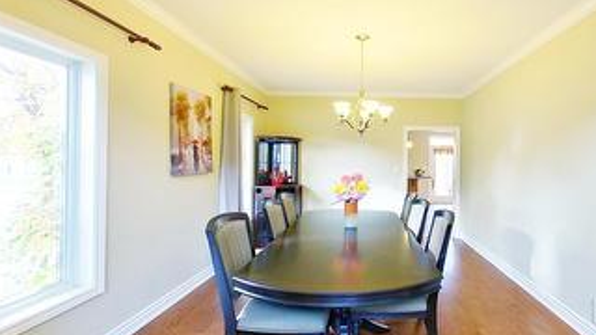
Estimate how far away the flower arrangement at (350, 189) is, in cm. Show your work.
Opposite edges: (330, 188), (369, 188)
True size ≈ 29.0 cm
Apparent size = 369 - 330 = 39 px
Focal length ≈ 400 px
Distance from the camera = focal length · true size / apparent size = 400 · 29.0 / 39 = 297.4 cm
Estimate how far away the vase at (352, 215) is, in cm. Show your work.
Opposite edges: (351, 198), (351, 229)
True size ≈ 24.0 cm
Apparent size = 229 - 198 = 31 px
Distance from the camera = focal length · true size / apparent size = 400 · 24.0 / 31 = 309.7 cm
